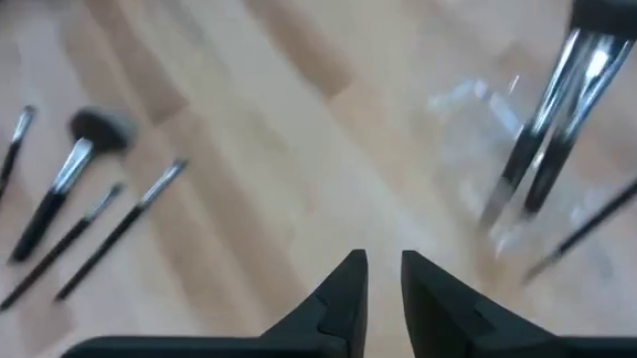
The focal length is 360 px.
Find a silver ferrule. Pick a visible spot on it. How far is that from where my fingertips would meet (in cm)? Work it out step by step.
Where the fingertips would meet: pixel (383, 261), depth: about 10.9 cm
Silver ferrule: pixel (82, 150), depth: about 32.4 cm
Forward = object depth - fingertip depth = 32.4 - 10.9 = 21.5 cm
Right of the fingertips: about -25.4 cm
Down from the fingertips: about -6.4 cm
Straight-line distance = sqrt(forward^2 + right^2 + down^2) = sqrt(21.5^2 + (-25.4)^2 + (-6.4)^2) = 33.9 cm
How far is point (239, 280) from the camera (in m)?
0.266
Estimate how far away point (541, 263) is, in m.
0.230
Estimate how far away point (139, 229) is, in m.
0.294
